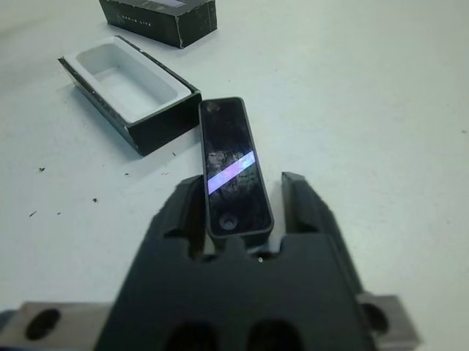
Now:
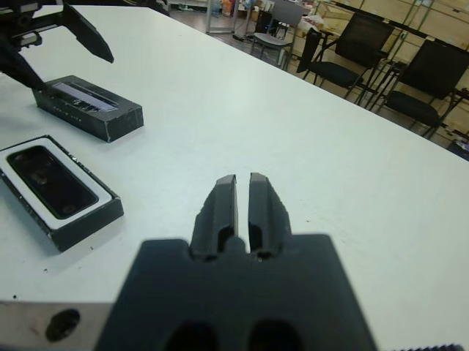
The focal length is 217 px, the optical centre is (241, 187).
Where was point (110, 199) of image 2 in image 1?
[189, 93]
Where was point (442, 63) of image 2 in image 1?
out of view
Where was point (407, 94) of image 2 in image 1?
out of view
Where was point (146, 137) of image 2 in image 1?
[220, 42]
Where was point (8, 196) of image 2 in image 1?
[84, 103]
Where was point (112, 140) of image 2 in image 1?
[184, 46]
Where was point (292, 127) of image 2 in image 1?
[411, 20]
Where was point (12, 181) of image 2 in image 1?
[84, 78]
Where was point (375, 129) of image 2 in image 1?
out of view
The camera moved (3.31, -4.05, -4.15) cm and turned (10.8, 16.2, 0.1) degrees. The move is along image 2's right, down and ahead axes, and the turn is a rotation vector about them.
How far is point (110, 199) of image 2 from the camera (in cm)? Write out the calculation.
In image 1: (189, 93)
Lens distortion: small
Corrected for the turn = (189, 93) rotated by (-10.8, -16.2, -0.1) degrees = (123, 131)
Shift in y = 131 − 199 = -68 px
Pixels from centre = 131 − 187 = -56 px
Depth = (focal length × move down − pixels from centre × move ahead) / shift = (217 × (-4.05) − (-56) × (-4.15)) / (-68) = (-878.85 − 232.4) / (-68) = -1111.25 / (-68) = 16.3 cm
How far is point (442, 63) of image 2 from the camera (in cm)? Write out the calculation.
In image 1: out of view, so can't triangulate
Estimated depth ≈ 174.0 cm
